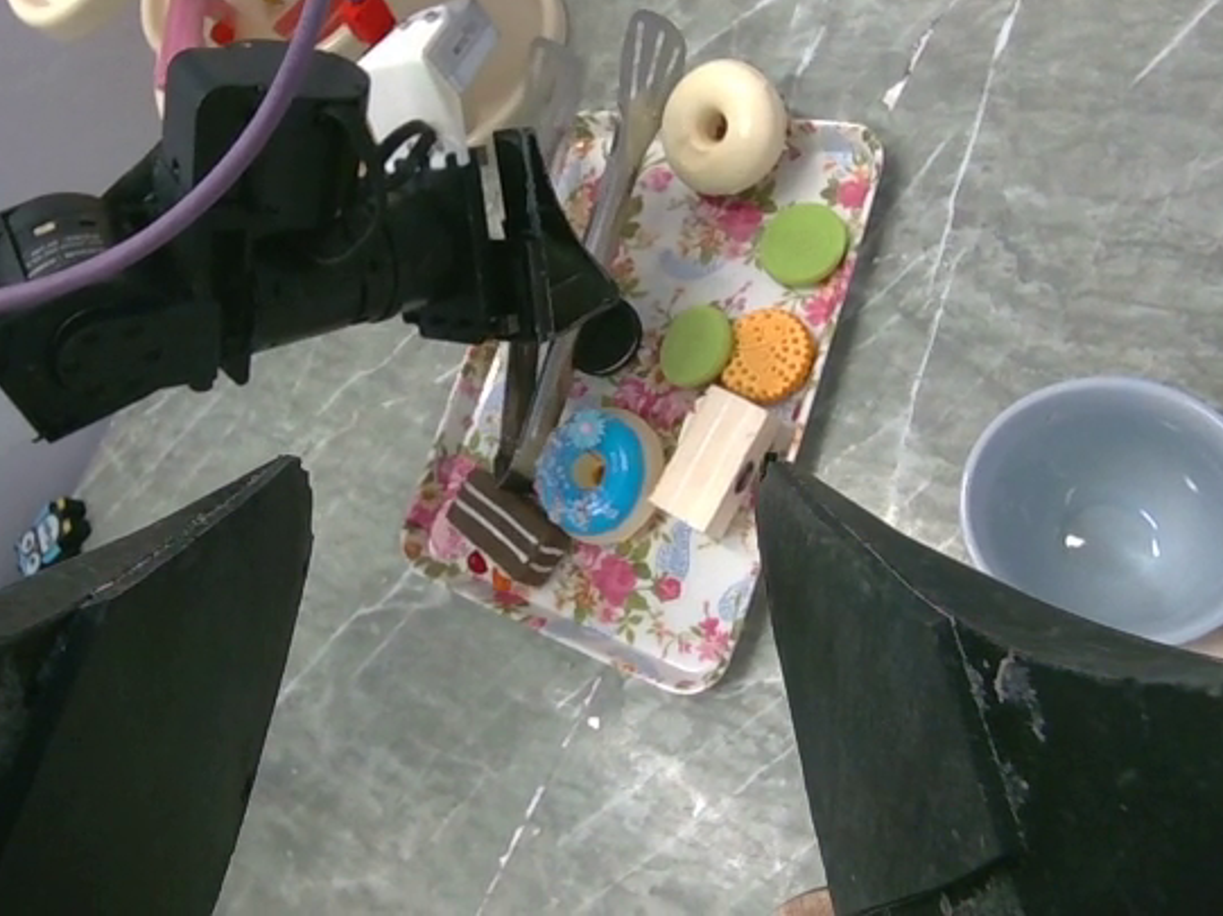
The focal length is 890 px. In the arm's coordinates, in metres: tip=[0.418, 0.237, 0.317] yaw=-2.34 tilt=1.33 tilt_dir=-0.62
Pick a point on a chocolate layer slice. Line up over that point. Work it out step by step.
Chocolate layer slice: pixel (493, 519)
Going straight down, the gripper lands at: (911, 645)
Error right in the picture ≈ -0.199 m
Error up in the picture ≈ 0.073 m
Picture right, in the arm's axes = (cos(yaw), sin(yaw)) = (cos(-2.34), sin(-2.34)) = (-0.696, -0.718)
Picture up, in the arm's axes = (-sin(yaw), cos(yaw)) = (0.718, -0.696)
Move = error right × picture right + error up × picture up = -0.199 × (-0.696, -0.718) + 0.073 × (0.718, -0.696) = (0.191, 0.092) m
Goal = tip + move = (0.418, 0.237) + (0.191, 0.092) = (0.609, 0.329) m
Length of the move = √(0.191² + 0.092²) = 0.212 m
Lined up before the move (within 0.02 m)? 0.212 ≥ 0.02, so no
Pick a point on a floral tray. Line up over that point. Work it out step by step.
Floral tray: pixel (654, 605)
Going straight down, the gripper lands at: (911, 645)
Error right in the picture ≈ -0.120 m
Error up in the picture ≈ 0.026 m
Picture right, in the arm's axes = (cos(yaw), sin(yaw)) = (cos(-2.34), sin(-2.34)) = (-0.696, -0.718)
Picture up, in the arm's axes = (-sin(yaw), cos(yaw)) = (0.718, -0.696)
Move = error right × picture right + error up × picture up = -0.120 × (-0.696, -0.718) + 0.026 × (0.718, -0.696) = (0.102, 0.068) m
Goal = tip + move = (0.418, 0.237) + (0.102, 0.068) = (0.520, 0.305) m
Length of the move = √(0.102² + 0.068²) = 0.123 m
Lined up before the move (within 0.02 m)? 0.123 ≥ 0.02, so no
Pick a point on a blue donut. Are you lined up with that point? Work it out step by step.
Blue donut: pixel (595, 458)
Going straight down, the gripper lands at: (911, 645)
Error right in the picture ≈ -0.132 m
Error up in the picture ≈ 0.095 m
Picture right, in the arm's axes = (cos(yaw), sin(yaw)) = (cos(-2.34), sin(-2.34)) = (-0.696, -0.718)
Picture up, in the arm's axes = (-sin(yaw), cos(yaw)) = (0.718, -0.696)
Move = error right × picture right + error up × picture up = -0.132 × (-0.696, -0.718) + 0.095 × (0.718, -0.696) = (0.160, 0.029) m
Goal = tip + move = (0.418, 0.237) + (0.160, 0.029) = (0.578, 0.266) m
Length of the move = √(0.160² + 0.029²) = 0.163 m
Lined up (within 0.02 m)? 0.163 ≥ 0.02, so no
